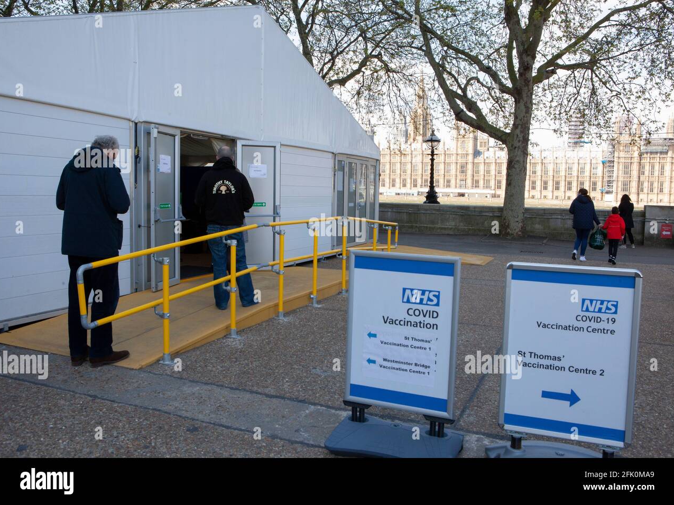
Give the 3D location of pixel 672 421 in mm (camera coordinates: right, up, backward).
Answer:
(2572, -1298, -4585)

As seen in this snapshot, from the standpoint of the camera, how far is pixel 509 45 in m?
21.7

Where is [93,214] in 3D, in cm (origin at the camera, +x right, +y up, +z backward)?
(-210, 33, -515)

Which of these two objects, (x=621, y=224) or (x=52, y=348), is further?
(x=621, y=224)

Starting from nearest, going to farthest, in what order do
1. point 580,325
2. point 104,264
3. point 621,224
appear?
1. point 580,325
2. point 104,264
3. point 621,224

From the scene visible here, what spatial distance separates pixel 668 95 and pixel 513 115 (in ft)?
16.8

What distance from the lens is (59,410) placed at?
14.5ft

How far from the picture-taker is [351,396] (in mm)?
4180

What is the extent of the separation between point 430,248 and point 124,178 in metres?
11.7

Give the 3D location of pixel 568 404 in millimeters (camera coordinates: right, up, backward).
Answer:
(1404, -927, -3638)

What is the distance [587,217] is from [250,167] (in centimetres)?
866

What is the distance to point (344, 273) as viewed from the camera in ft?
31.4

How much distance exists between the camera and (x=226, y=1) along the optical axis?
70.0 ft

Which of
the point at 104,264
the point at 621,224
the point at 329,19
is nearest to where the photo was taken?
the point at 104,264

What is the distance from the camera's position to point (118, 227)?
5364 mm

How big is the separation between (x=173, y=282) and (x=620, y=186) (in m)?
80.6

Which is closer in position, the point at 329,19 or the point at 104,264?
the point at 104,264

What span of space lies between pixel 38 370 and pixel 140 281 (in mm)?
2897

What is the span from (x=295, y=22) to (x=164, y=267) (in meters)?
20.1

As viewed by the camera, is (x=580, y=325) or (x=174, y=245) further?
(x=174, y=245)

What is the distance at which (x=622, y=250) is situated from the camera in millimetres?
19089

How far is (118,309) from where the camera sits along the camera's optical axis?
23.0 feet
